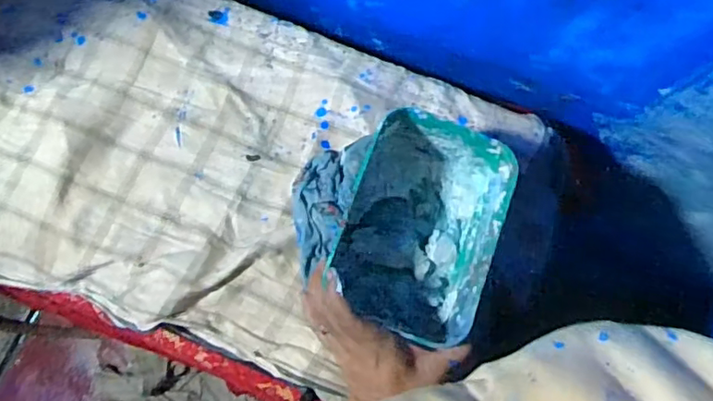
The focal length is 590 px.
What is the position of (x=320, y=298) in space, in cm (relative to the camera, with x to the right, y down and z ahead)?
(-3.2, 8.6, 52.0)

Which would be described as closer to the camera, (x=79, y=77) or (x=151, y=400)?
(x=79, y=77)

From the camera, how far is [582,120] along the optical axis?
2.568ft

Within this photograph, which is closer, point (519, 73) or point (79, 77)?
point (79, 77)

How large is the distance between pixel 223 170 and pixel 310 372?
0.244 m

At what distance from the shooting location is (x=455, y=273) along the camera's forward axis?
2.006 feet

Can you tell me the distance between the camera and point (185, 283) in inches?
24.66

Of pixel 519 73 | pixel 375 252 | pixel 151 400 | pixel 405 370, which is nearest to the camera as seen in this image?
pixel 405 370

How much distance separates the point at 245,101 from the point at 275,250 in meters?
0.186

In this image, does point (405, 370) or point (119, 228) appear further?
point (119, 228)

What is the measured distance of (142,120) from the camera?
688mm

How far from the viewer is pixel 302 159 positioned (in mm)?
674

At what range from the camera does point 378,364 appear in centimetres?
51.1

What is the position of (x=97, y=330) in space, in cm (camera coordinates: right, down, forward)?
(-62.9, 31.5, 144.1)

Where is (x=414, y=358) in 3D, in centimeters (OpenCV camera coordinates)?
(5.0, 13.7, 51.7)

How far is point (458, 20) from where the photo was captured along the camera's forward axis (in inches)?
28.85

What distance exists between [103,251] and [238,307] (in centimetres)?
16.4

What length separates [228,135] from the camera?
68.7 centimetres

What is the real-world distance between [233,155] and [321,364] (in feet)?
0.826

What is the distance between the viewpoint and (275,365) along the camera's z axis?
65.9 centimetres

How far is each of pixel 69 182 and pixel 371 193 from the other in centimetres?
34.2

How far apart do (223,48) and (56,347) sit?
1086 millimetres

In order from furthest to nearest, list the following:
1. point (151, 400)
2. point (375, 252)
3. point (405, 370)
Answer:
point (151, 400) → point (375, 252) → point (405, 370)
